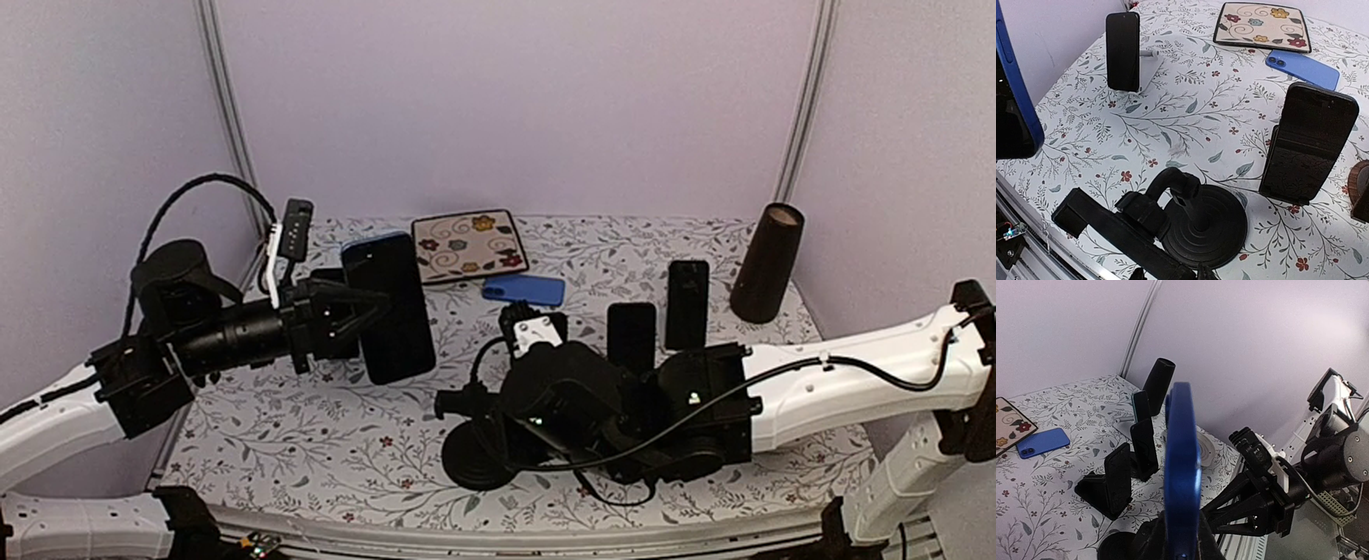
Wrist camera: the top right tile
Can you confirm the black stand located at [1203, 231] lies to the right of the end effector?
Yep
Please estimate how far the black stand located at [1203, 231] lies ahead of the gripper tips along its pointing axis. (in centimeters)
14.5 centimeters
